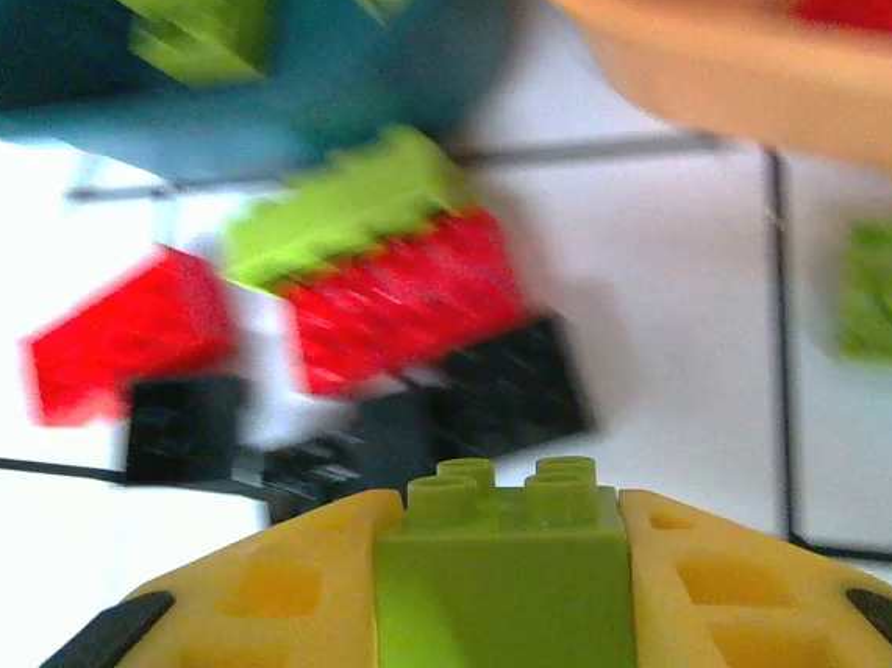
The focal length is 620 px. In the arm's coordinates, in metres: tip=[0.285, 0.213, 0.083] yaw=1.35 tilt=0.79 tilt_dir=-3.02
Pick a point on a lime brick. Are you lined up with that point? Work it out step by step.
Lime brick: at (497, 578)
Spot straight below the gripper: (502, 527)
Error right in the picture ≈ 0.006 m
Error up in the picture ≈ -0.004 m
Picture right, in the arm's axes = (cos(yaw), sin(yaw)) = (cos(1.35), sin(1.35)) = (0.219, 0.976)
Picture up, in the arm's axes = (-sin(yaw), cos(yaw)) = (-0.976, 0.219)
Move = error right × picture right + error up × picture up = 0.006 × (0.219, 0.976) + (-0.004) × (-0.976, 0.219) = (0.005, 0.005) m
Goal = tip + move = (0.285, 0.213) + (0.005, 0.005) = (0.290, 0.218) m
Length of the move = √(0.005² + 0.005²) = 0.007 m
Lined up (within 0.02 m)? 0.007 < 0.02, so yes
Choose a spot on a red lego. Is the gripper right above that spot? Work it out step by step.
Red lego: at (156, 323)
Spot straight below the gripper: (502, 527)
Error right in the picture ≈ -0.121 m
Error up in the picture ≈ 0.053 m
Picture right, in the arm's axes = (cos(yaw), sin(yaw)) = (cos(1.35), sin(1.35)) = (0.219, 0.976)
Picture up, in the arm's axes = (-sin(yaw), cos(yaw)) = (-0.976, 0.219)
Move = error right × picture right + error up × picture up = -0.121 × (0.219, 0.976) + 0.053 × (-0.976, 0.219) = (-0.078, -0.106) m
Goal = tip + move = (0.285, 0.213) + (-0.078, -0.106) = (0.207, 0.107) m
Length of the move = √((-0.078)² + (-0.106)²) = 0.132 m
Lined up (within 0.02 m)? 0.132 ≥ 0.02, so no
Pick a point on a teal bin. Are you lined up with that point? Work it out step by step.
Teal bin: at (349, 74)
Spot straight below the gripper: (502, 527)
Error right in the picture ≈ -0.029 m
Error up in the picture ≈ 0.086 m
Picture right, in the arm's axes = (cos(yaw), sin(yaw)) = (cos(1.35), sin(1.35)) = (0.219, 0.976)
Picture up, in the arm's axes = (-sin(yaw), cos(yaw)) = (-0.976, 0.219)
Move = error right × picture right + error up × picture up = -0.029 × (0.219, 0.976) + 0.086 × (-0.976, 0.219) = (-0.090, -0.009) m
Goal = tip + move = (0.285, 0.213) + (-0.090, -0.009) = (0.195, 0.204) m
Length of the move = √((-0.090)² + (-0.009)²) = 0.090 m
Lined up (within 0.02 m)? 0.090 ≥ 0.02, so no
